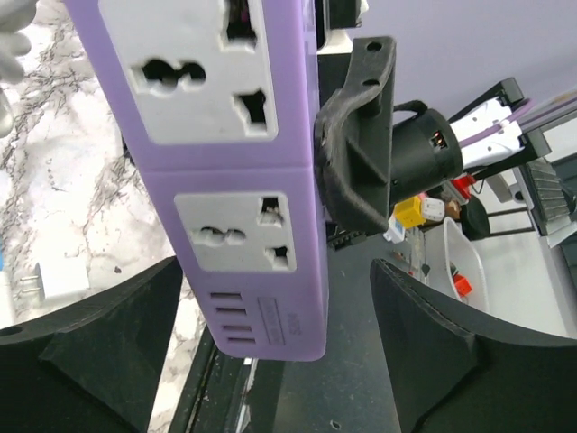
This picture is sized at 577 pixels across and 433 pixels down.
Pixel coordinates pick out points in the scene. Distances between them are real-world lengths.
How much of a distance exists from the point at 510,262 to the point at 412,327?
2739 mm

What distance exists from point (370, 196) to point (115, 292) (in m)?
0.105

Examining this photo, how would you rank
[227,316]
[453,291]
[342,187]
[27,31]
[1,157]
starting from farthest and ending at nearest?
[453,291] → [27,31] → [1,157] → [227,316] → [342,187]

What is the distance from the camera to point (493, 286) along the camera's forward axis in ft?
7.956

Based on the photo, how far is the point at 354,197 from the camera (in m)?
0.122

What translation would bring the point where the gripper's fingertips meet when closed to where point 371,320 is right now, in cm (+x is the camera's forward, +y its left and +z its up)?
(61.8, -18.1, -19.8)

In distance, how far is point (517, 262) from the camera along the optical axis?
2.360 meters

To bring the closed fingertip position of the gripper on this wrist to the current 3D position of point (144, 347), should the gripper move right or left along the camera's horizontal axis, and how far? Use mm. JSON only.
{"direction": "left", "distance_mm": 40}

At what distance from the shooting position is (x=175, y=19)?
7.2cm

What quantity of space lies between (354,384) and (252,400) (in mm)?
240

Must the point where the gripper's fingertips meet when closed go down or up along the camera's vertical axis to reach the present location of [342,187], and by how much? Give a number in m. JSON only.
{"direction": "up", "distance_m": 0.029}

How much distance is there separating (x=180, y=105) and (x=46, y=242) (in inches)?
15.93

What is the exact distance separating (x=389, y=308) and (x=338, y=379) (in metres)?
0.575

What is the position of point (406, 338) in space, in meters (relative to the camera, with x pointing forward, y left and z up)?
(0.105, -0.034, -0.035)

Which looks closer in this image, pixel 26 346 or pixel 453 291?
pixel 26 346

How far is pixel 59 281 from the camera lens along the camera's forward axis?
1.208ft

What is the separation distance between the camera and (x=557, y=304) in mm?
2076

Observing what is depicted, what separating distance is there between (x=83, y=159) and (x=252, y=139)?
1.505 ft

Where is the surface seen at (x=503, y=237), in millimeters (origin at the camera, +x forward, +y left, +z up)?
(2509, -1518, -121)

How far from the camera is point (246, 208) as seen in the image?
0.101m

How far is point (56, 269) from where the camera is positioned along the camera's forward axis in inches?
14.62

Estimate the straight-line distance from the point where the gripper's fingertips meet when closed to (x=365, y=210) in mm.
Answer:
44

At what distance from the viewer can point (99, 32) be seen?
7.6cm

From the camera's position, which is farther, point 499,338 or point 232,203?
point 232,203

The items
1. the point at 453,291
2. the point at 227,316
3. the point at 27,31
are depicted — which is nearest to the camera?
the point at 227,316

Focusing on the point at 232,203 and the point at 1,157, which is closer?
the point at 232,203

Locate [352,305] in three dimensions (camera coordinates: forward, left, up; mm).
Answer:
(737, -128, -176)
